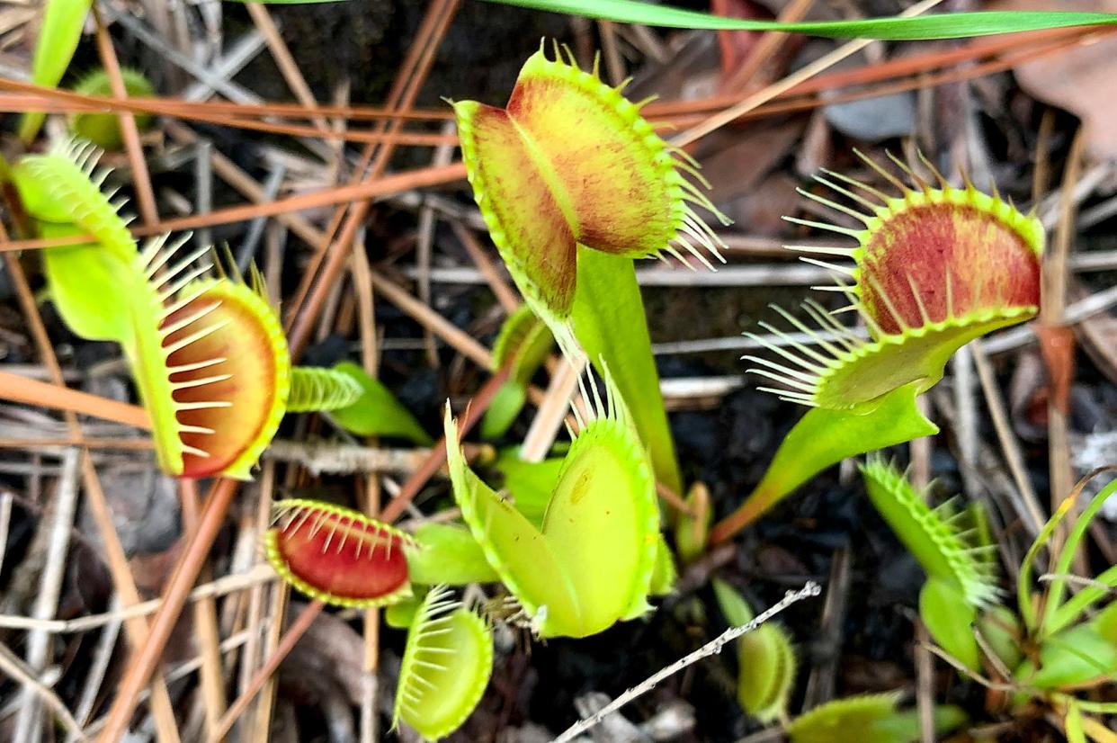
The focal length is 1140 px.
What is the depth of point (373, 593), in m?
0.16
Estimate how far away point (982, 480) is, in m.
0.20
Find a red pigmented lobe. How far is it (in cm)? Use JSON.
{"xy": [942, 262], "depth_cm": 13.3}
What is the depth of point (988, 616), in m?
0.18
